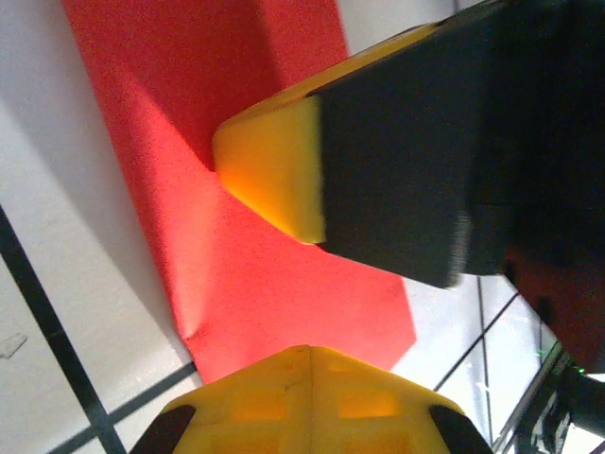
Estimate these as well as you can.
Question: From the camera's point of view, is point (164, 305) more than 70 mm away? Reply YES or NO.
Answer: YES.

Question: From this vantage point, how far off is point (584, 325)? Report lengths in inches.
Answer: About 2.7 in.

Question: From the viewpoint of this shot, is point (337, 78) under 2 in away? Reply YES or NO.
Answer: NO.

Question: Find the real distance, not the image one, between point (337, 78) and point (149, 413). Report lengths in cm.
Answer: About 9.9 cm.

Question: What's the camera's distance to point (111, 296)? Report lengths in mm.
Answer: About 93 mm.

